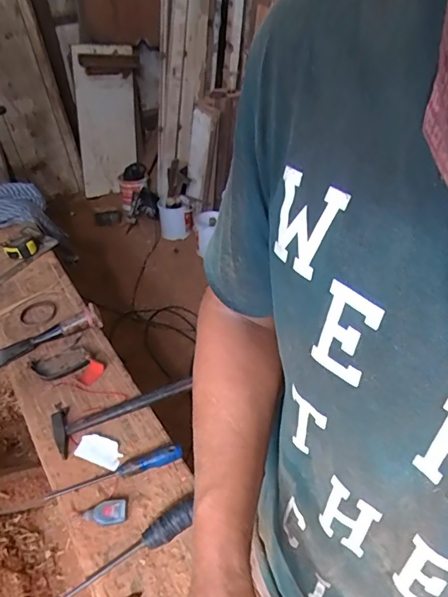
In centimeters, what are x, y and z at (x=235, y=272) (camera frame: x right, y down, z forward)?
(1.0, -2.3, 40.1)

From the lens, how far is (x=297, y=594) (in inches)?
18.21

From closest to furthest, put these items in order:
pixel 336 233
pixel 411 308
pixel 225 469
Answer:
pixel 411 308, pixel 336 233, pixel 225 469

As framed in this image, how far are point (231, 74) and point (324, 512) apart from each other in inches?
102.75

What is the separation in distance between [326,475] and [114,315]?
1.78 meters

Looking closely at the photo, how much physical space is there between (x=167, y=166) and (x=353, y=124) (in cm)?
254.5

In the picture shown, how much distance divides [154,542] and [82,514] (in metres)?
0.12

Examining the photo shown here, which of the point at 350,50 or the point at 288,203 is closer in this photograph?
the point at 350,50

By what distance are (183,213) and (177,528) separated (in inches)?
81.53

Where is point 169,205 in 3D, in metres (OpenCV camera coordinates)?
(-0.299, -0.513, 2.525)

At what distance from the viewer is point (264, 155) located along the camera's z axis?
11.72 inches

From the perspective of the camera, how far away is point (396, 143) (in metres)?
0.22

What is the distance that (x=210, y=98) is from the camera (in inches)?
95.88

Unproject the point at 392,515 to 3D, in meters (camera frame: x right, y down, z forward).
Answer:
(0.105, 0.135, 0.285)

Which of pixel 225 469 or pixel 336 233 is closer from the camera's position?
pixel 336 233

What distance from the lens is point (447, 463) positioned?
9.55 inches

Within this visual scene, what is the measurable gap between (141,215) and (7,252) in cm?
154.0

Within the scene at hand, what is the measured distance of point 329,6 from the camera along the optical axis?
24.6 cm

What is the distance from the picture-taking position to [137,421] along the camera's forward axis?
0.83 m

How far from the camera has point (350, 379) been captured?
0.27 meters

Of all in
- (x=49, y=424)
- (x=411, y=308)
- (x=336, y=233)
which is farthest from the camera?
(x=49, y=424)

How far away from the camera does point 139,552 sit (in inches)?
25.97

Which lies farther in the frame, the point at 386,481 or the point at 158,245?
the point at 158,245
